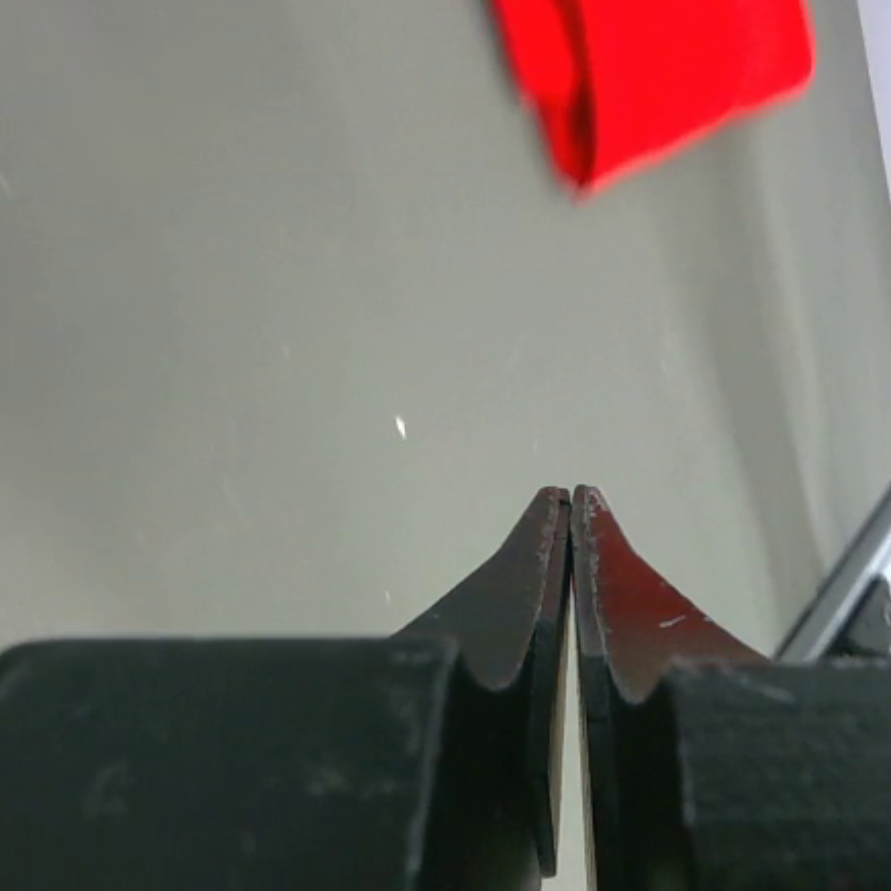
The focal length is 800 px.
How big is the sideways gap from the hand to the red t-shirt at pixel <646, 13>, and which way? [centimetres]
Right 3.9 centimetres
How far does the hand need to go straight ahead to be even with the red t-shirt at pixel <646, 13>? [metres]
Roughly 0.347 metres
